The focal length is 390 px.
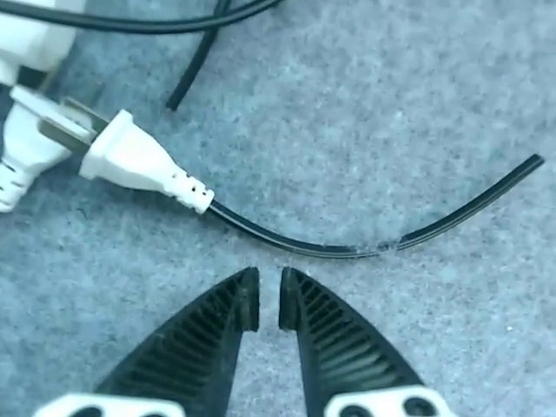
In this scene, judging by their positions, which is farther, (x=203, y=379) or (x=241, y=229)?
(x=241, y=229)

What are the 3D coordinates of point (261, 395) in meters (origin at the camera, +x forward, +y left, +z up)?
(0.148, 0.010, -0.070)

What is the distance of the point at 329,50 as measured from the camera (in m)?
0.131

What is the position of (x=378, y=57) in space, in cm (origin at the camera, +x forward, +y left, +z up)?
(13.2, -3.0, 5.1)

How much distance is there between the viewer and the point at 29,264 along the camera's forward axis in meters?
0.135

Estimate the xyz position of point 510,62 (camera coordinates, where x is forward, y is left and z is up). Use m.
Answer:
(0.136, -0.077, 0.051)

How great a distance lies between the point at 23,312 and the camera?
137mm

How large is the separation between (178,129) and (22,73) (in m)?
0.046

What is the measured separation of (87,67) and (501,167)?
145mm

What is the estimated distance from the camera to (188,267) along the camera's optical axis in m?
0.139

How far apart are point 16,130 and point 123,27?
0.156 feet

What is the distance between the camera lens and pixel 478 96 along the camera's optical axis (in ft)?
0.448

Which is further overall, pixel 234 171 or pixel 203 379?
pixel 234 171

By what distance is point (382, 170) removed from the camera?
13.8 cm

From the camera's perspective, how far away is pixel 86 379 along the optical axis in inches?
5.59

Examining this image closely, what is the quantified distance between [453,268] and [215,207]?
0.090 m

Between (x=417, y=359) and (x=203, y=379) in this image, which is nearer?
(x=203, y=379)

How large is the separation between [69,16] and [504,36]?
0.439 feet

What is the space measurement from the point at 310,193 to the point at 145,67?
6.8 cm

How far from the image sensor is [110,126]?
0.370 ft

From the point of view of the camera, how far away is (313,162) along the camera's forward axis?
0.136 meters
